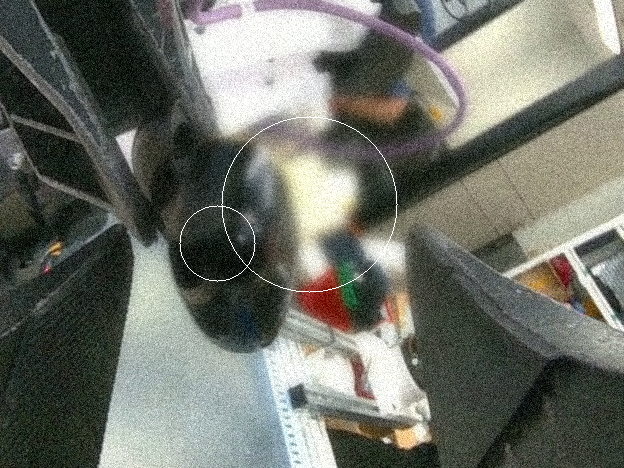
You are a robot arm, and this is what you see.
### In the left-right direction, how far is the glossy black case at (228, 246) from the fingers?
left: 0.8 cm

